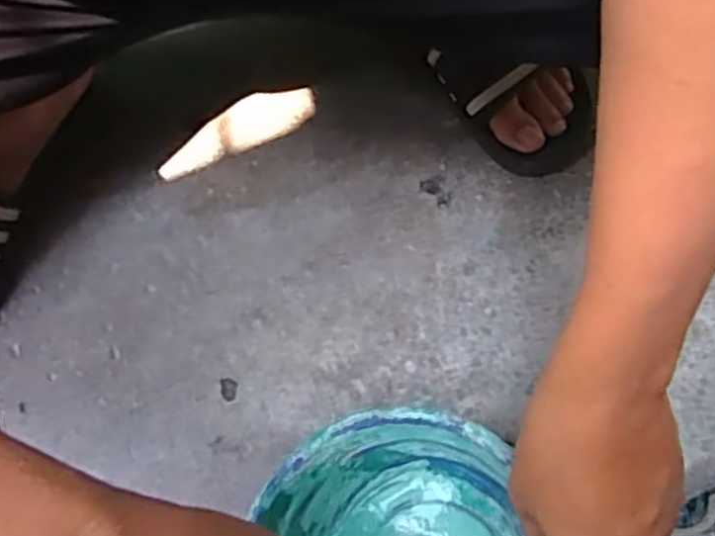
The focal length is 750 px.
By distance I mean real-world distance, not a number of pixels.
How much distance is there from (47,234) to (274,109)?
193mm

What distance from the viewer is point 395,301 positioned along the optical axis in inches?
21.60

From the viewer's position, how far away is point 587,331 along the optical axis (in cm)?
29.5

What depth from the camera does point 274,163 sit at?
2.008 feet

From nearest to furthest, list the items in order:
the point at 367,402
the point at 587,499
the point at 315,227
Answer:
the point at 587,499, the point at 367,402, the point at 315,227

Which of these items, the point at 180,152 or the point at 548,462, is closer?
the point at 548,462

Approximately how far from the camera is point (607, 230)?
280 mm

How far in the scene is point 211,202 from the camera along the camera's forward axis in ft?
1.982

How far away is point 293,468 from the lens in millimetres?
458

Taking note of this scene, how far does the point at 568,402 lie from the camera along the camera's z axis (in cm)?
30.8

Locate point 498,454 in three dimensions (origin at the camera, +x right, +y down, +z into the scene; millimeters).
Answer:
(80, 101, 409)

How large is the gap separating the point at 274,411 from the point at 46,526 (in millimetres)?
293

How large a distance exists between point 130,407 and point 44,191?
0.177 meters

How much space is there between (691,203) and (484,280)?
11.17 inches

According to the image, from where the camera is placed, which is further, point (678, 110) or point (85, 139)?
point (85, 139)

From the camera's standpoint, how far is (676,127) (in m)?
0.249

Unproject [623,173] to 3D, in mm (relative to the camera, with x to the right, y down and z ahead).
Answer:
(101, -36, 268)

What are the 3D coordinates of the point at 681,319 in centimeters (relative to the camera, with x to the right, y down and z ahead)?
(13.3, 2.1, 29.1)

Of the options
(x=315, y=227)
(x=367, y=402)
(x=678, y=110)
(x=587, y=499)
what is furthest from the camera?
(x=315, y=227)

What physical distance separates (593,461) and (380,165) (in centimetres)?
33.2

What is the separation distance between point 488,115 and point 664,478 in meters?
0.332

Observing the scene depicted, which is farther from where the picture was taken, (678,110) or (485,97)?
(485,97)

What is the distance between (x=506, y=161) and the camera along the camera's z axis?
0.583 metres
